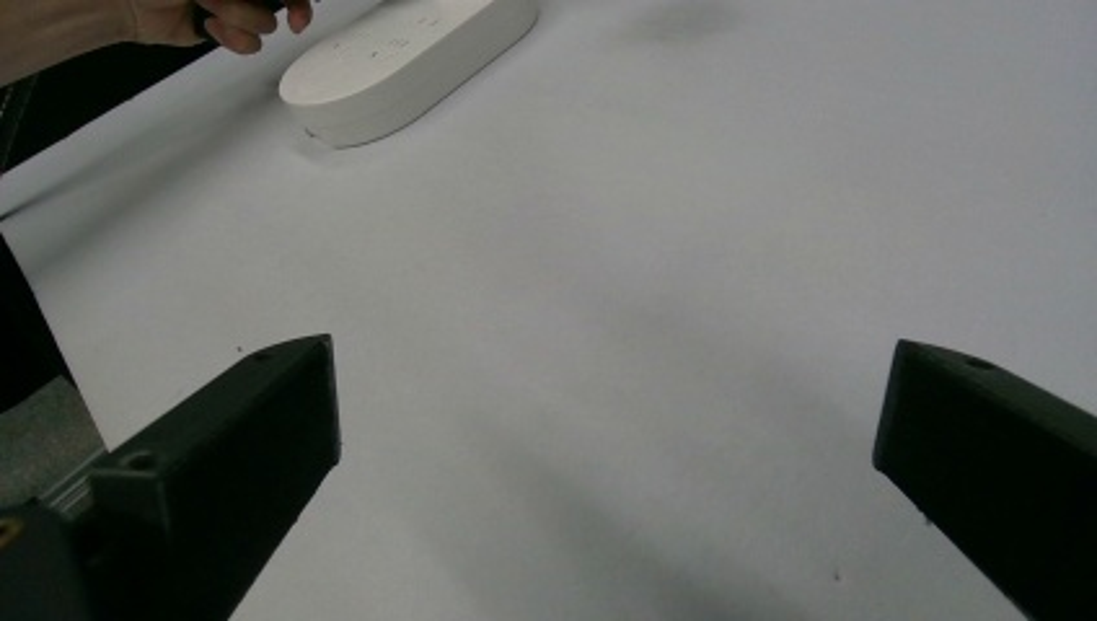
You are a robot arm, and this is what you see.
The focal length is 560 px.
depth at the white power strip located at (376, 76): 29.7cm
